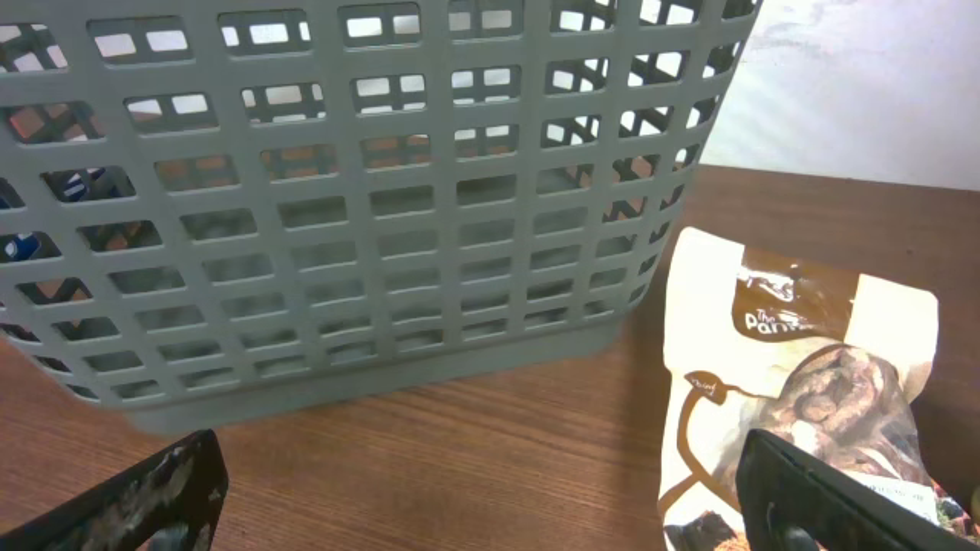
What forward advance puts the fingertips level with the basket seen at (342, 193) in inches? 4.6 inches ahead.
How far across, left or right, is the basket from the jaws in inches? 2.2 inches left or so.
